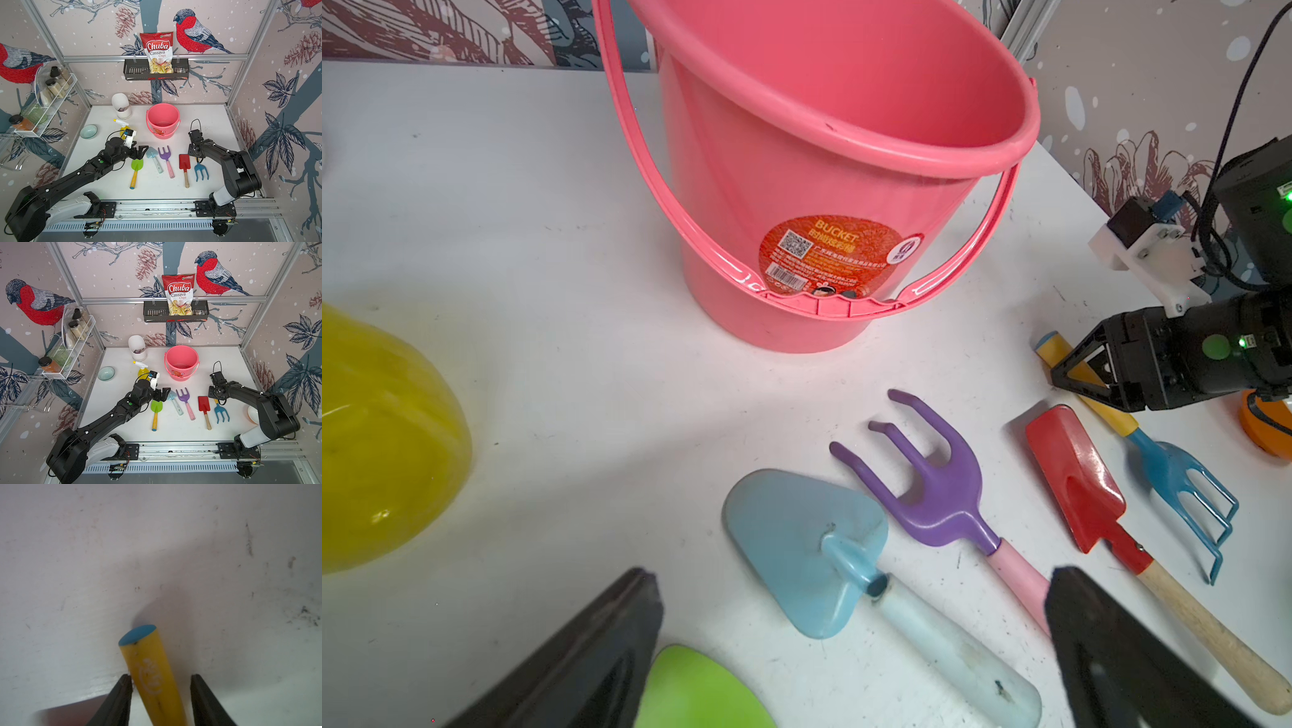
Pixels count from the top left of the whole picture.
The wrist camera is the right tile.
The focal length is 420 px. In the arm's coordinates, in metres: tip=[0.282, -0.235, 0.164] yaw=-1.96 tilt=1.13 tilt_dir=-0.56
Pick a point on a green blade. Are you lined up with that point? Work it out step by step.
Green blade: at (700, 692)
Where the gripper would land if it went straight down: (756, 634)
Gap right in the image ≈ -0.024 m
Gap up in the image ≈ -0.022 m
Image right, in the arm's axes = (cos(yaw), sin(yaw)) = (cos(-1.96), sin(-1.96)) = (-0.379, -0.925)
Image up, in the arm's axes = (-sin(yaw), cos(yaw)) = (0.925, -0.379)
Move = gap right * image right + gap up * image up = -0.024 * (-0.379, -0.925) + (-0.022) * (0.925, -0.379) = (-0.011, 0.031) m
Goal = tip + move = (0.282, -0.235) + (-0.011, 0.031) = (0.271, -0.204) m
Distance to move = sqrt((-0.011)^2 + 0.031^2) = 0.033 m
Lined up (within 0.02 m)? 0.033 >= 0.02, so no
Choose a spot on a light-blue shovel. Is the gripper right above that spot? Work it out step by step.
Light-blue shovel: at (807, 551)
Where the gripper would land if it went straight down: (756, 634)
Gap right in the image ≈ 0.019 m
Gap up in the image ≈ 0.034 m
Image right, in the arm's axes = (cos(yaw), sin(yaw)) = (cos(-1.96), sin(-1.96)) = (-0.379, -0.925)
Image up, in the arm's axes = (-sin(yaw), cos(yaw)) = (0.925, -0.379)
Move = gap right * image right + gap up * image up = 0.019 * (-0.379, -0.925) + 0.034 * (0.925, -0.379) = (0.024, -0.030) m
Goal = tip + move = (0.282, -0.235) + (0.024, -0.030) = (0.306, -0.265) m
Distance to move = sqrt(0.024^2 + (-0.030)^2) = 0.038 m
Lined up (within 0.02 m)? 0.038 >= 0.02, so no
